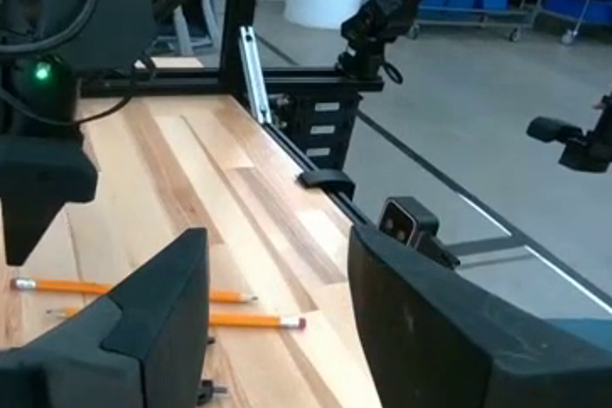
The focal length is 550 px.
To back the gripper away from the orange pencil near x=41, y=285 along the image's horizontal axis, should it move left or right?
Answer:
right
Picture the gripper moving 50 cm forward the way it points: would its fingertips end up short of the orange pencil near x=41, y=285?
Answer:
no
